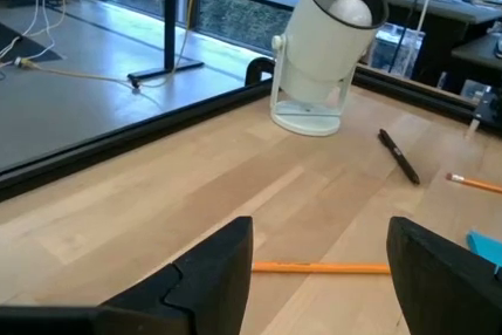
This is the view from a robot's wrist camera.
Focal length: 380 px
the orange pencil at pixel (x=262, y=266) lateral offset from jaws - Left 2 centimeters.
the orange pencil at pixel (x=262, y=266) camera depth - 30 centimeters.
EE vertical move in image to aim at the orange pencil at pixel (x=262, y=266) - Down.
